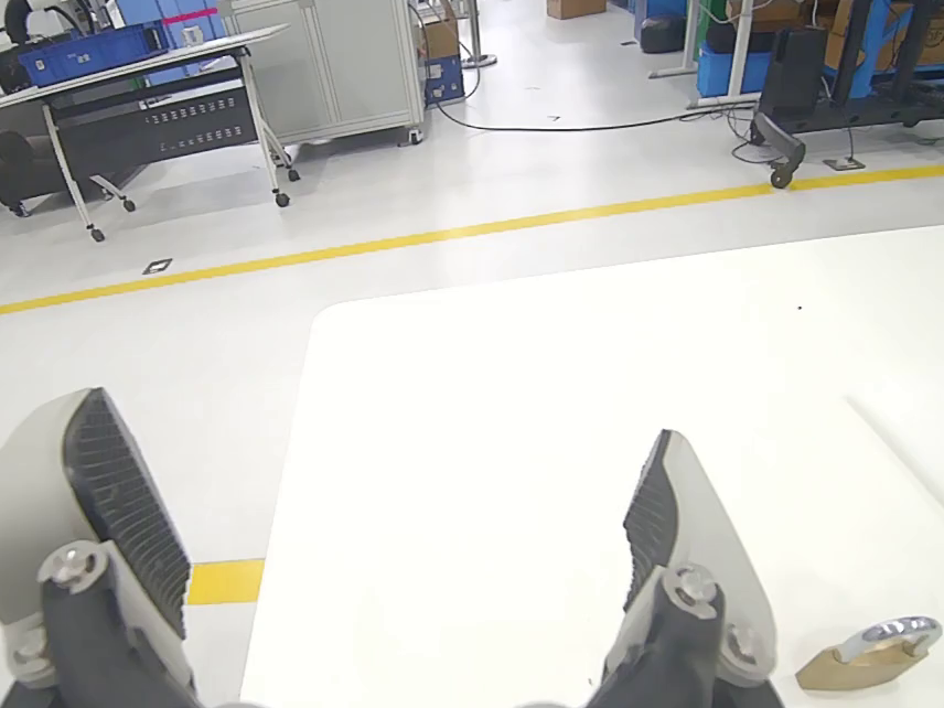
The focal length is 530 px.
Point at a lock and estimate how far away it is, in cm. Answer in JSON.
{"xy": [864, 657], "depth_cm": 21.4}
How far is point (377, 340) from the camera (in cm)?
47.5
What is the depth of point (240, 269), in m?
2.25
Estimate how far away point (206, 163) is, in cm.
344.4
